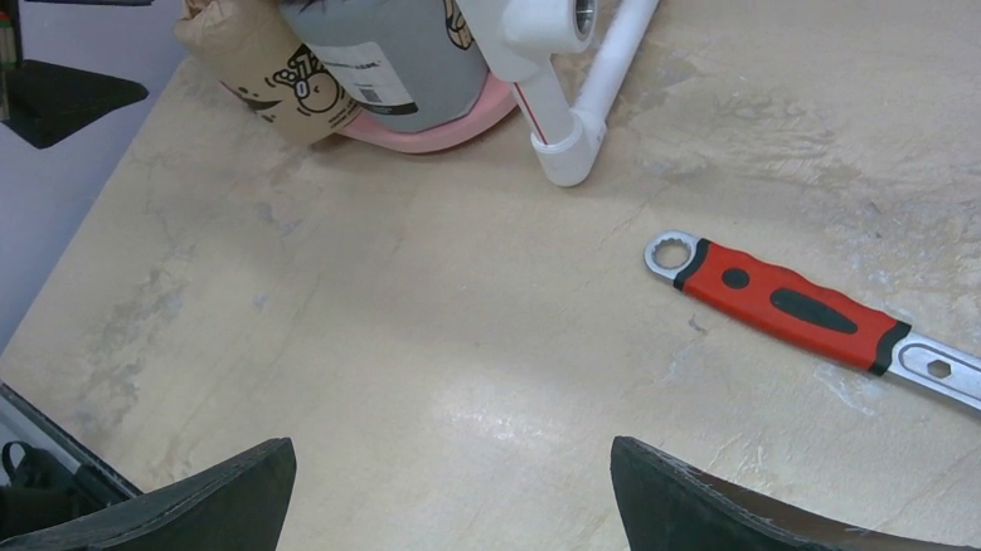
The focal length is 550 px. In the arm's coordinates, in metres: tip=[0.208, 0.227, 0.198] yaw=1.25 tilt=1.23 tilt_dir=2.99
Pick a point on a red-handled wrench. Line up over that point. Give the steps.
Red-handled wrench: at (763, 294)
Going straight down, the gripper lands at: (594, 508)
Error right in the image ≈ 0.107 m
Error up in the image ≈ 0.101 m
Image right, in the arm's axes = (cos(yaw), sin(yaw)) = (cos(1.25), sin(1.25)) = (0.315, 0.949)
Image up, in the arm's axes = (-sin(yaw), cos(yaw)) = (-0.949, 0.315)
Move = error right · image right + error up · image up = 0.107 · (0.315, 0.949) + 0.101 · (-0.949, 0.315) = (-0.062, 0.133) m
New position = tip + move = (0.208, 0.227) + (-0.062, 0.133) = (0.146, 0.360) m
Distance to move = √((-0.062)² + 0.133²) = 0.147 m
Already lined up (within 0.02 m)? 0.147 ≥ 0.02, so no
